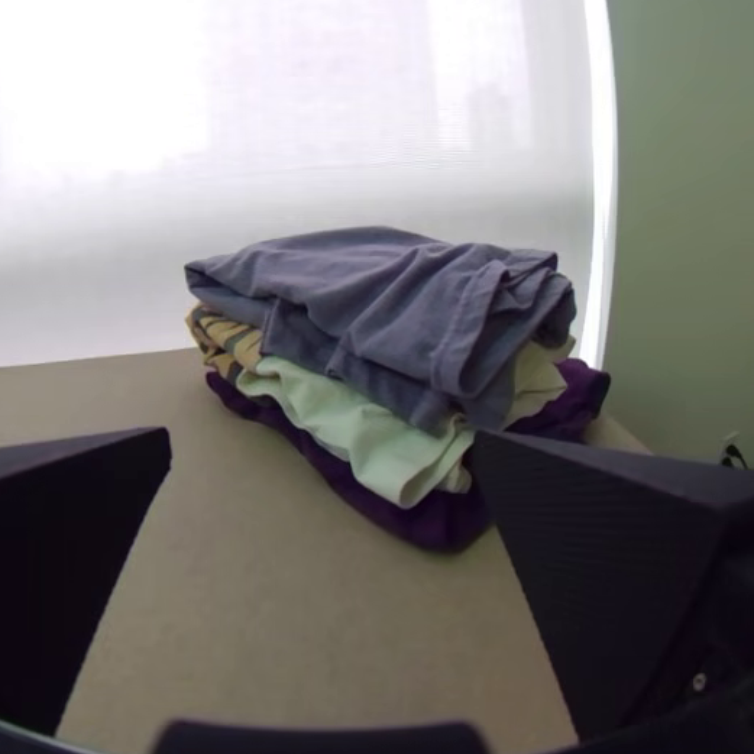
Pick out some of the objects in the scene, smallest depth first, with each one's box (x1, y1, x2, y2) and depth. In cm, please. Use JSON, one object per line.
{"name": "dark purple folded shirt", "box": [206, 359, 611, 553], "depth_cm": 24.7}
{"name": "light green folded shirt", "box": [236, 344, 566, 508], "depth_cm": 27.2}
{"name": "gray folded shirt", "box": [185, 227, 576, 433], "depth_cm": 27.4}

